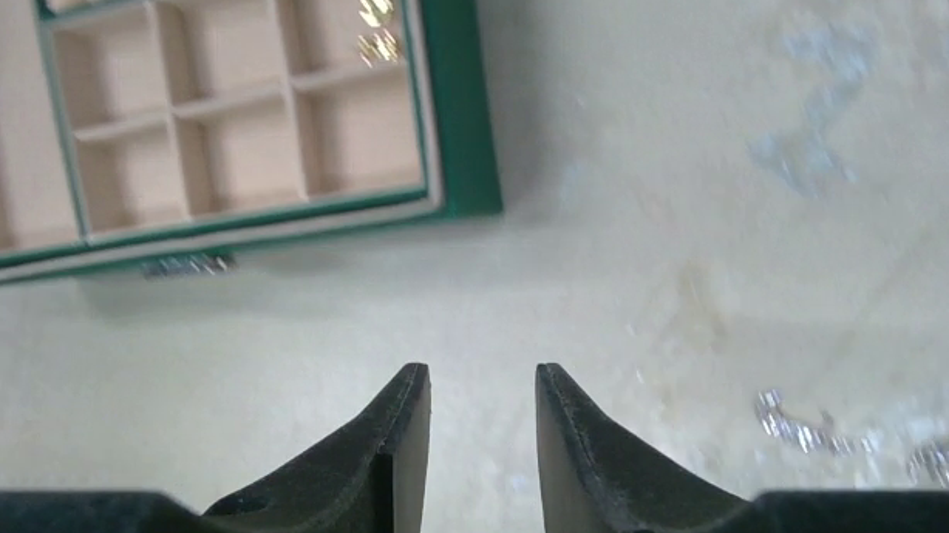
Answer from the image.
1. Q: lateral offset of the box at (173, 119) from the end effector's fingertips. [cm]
11.3 centimetres to the left
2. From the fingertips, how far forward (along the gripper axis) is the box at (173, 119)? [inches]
4.9 inches
